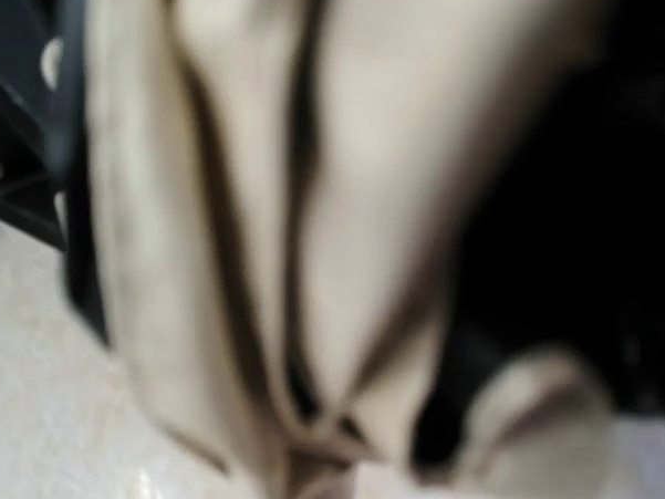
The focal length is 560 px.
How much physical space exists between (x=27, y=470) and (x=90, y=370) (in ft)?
0.247

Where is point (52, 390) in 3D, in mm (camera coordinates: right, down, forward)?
(-184, 92, 342)

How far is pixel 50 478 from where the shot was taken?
0.977 ft

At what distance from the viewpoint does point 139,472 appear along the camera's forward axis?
29.2 cm

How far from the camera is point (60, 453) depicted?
0.308 m

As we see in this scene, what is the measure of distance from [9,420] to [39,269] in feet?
0.448

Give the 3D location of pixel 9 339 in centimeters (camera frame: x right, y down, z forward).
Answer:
(-23.8, 6.6, 37.9)

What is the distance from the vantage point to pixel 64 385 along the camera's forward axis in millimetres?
342

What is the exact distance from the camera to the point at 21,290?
0.412 metres

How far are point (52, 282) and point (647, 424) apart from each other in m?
0.411

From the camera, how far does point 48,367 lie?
35.5 cm

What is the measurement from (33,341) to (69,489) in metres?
0.126

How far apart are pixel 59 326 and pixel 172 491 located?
163mm

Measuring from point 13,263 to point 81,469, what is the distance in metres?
0.217

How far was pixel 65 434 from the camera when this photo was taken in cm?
31.7

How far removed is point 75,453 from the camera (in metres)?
0.307

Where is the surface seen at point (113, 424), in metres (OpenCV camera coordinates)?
(-0.131, 0.105, 0.317)

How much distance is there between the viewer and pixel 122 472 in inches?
11.56
